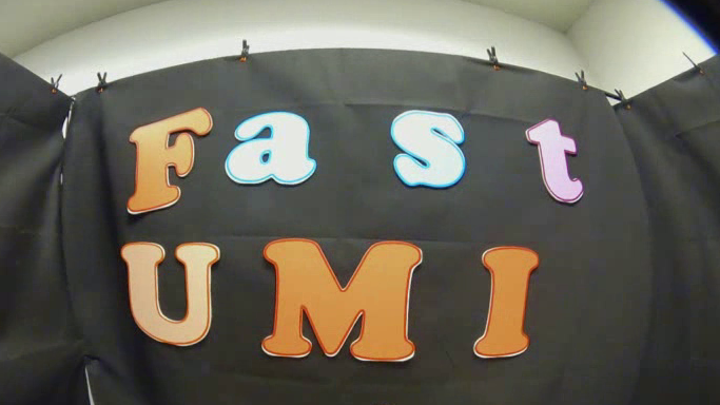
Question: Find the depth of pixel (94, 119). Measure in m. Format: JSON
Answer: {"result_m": 0.890}

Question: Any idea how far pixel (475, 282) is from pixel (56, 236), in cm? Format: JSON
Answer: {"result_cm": 123.0}

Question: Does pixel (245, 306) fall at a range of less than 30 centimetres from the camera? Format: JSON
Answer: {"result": false}

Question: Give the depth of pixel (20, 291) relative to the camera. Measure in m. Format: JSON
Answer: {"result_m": 0.520}

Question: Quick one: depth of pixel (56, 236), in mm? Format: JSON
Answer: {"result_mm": 729}

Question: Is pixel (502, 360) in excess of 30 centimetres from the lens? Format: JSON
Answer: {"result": true}

